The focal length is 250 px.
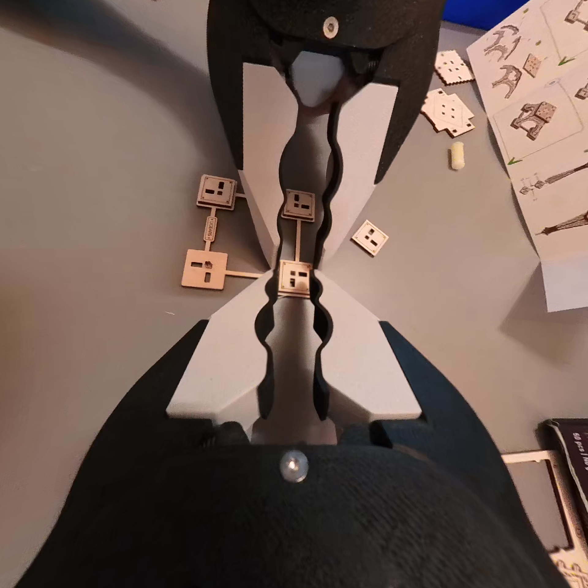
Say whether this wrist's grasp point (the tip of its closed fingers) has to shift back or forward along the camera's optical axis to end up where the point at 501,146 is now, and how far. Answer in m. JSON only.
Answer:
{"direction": "forward", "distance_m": 0.095}

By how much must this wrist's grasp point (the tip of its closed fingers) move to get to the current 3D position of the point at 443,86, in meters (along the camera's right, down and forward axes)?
(0.163, -0.212, 0.116)

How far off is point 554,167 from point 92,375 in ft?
1.256

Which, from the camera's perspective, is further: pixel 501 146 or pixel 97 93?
pixel 501 146

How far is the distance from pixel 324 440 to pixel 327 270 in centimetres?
10.8

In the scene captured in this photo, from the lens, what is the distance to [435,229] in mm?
208

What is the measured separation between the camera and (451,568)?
3.8 centimetres

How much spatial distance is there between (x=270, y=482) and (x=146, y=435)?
0.032m

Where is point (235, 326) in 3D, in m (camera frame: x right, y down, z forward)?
(-0.021, 0.012, 0.090)

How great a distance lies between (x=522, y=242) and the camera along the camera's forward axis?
221mm

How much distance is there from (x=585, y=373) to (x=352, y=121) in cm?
25.7

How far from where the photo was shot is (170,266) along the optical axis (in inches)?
6.20

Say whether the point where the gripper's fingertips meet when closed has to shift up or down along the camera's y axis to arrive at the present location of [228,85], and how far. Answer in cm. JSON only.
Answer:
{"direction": "up", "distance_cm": 7.5}

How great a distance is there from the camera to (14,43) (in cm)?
18.3

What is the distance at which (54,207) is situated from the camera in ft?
0.507

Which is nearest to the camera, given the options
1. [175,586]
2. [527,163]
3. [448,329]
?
[175,586]

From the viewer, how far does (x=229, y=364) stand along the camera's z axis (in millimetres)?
76

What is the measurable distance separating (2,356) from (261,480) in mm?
165

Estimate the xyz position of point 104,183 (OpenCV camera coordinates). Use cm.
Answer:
(-12.6, -7.4, 16.5)

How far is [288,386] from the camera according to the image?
0.150 metres

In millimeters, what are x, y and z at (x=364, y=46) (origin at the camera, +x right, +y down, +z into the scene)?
(28, -99, 98)

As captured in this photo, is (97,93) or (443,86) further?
(443,86)

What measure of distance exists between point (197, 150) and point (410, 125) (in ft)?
0.487

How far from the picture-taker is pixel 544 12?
238mm

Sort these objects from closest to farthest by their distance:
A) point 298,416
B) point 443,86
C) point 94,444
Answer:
1. point 94,444
2. point 298,416
3. point 443,86

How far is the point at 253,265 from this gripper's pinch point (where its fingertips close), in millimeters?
32

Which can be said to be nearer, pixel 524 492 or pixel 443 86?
pixel 524 492
